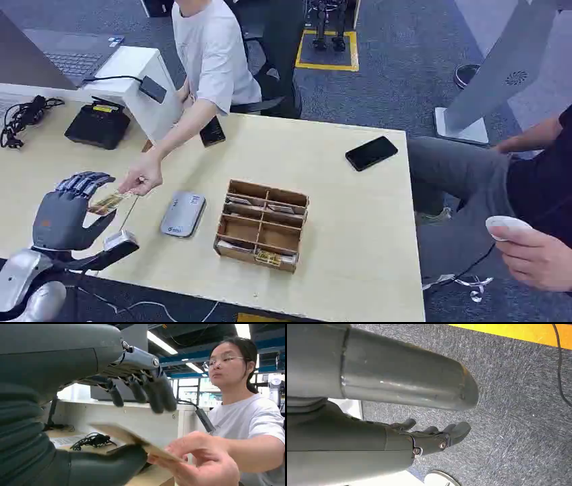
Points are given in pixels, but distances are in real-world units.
Q: Please compute the straight-line distance between the spot at pixel column 167, row 476 and the spot at pixel column 95, row 395.
A: 45.8 cm
Q: Compute the depth of the spot at pixel column 95, row 395 in camera coordinates.
A: 67.1 cm
Q: Give me the depth of the spot at pixel column 184, row 409.
A: 38.1 cm
Q: Along the viewing direction, how far away is the spot at pixel column 167, row 476?
A: 47.3 cm
